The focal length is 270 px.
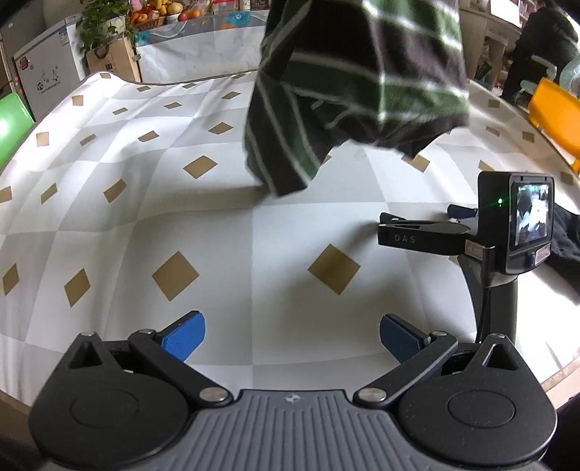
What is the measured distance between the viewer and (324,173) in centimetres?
39.0

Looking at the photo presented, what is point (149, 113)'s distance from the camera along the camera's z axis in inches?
23.65

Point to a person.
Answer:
(540, 47)

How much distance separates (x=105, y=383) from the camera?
54 mm

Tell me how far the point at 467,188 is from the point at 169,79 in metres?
1.694

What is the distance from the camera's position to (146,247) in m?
0.313

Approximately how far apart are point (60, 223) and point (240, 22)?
147.7 cm

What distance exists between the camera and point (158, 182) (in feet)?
1.275

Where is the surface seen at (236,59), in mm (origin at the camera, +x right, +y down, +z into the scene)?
(-329, -1149, 1297)

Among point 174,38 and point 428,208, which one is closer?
point 428,208

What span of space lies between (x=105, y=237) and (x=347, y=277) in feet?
1.164

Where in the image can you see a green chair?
(15, 123)

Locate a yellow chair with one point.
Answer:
(555, 112)

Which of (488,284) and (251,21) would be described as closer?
(488,284)

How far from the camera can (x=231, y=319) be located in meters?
0.263

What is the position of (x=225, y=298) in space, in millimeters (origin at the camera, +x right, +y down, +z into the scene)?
(-70, 50, 276)

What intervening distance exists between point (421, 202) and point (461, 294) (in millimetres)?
152

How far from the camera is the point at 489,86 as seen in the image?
138.2cm

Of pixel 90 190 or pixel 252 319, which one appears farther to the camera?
pixel 90 190

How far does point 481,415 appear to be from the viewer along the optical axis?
0.141 ft
